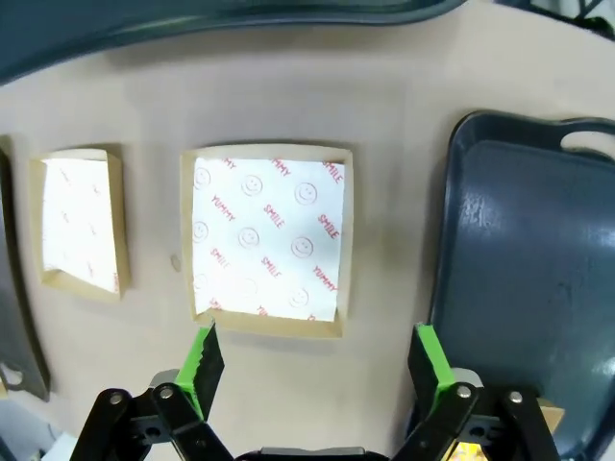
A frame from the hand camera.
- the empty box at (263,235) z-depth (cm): 28.5
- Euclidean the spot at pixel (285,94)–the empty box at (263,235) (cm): 11.5
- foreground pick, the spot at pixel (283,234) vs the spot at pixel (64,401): spot at pixel (283,234)
